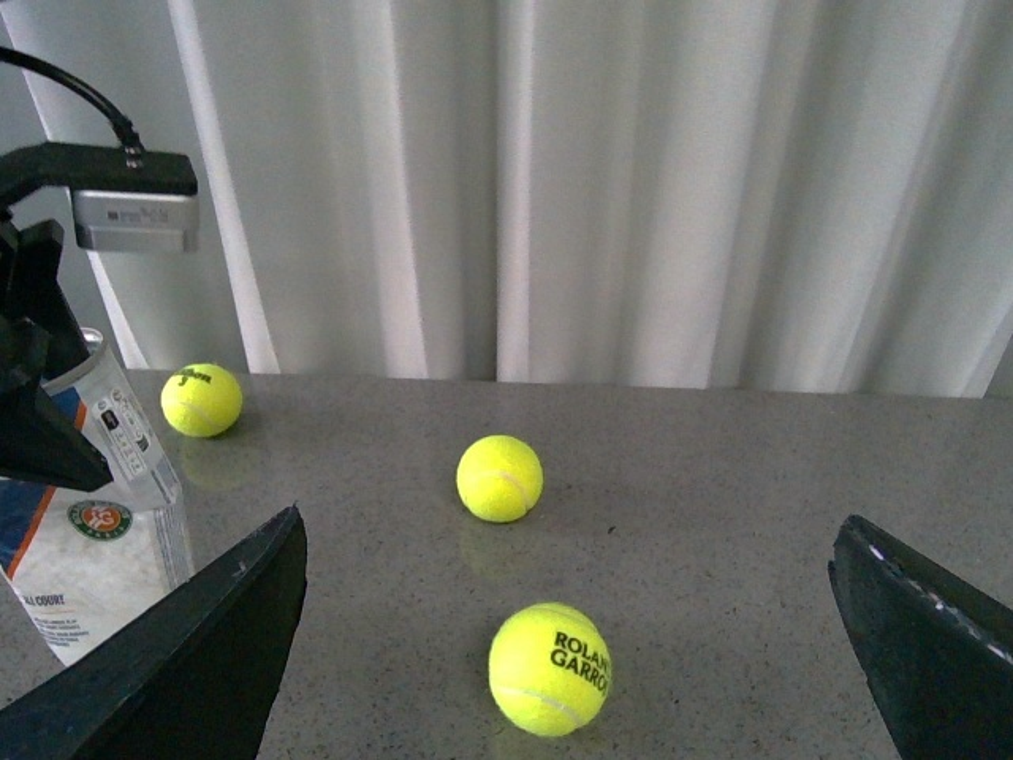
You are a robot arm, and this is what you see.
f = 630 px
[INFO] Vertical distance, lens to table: 0.340 meters
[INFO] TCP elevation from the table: 0.272 meters
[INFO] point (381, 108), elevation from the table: 0.284 meters
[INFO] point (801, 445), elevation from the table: 0.000 meters
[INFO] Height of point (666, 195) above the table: 0.211 meters
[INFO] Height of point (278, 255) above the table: 0.144 meters
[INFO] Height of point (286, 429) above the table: 0.000 meters
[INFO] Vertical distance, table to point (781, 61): 0.330 meters
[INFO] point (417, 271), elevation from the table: 0.135 meters
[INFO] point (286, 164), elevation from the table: 0.232 meters
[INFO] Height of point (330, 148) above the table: 0.245 meters
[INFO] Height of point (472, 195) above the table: 0.202 meters
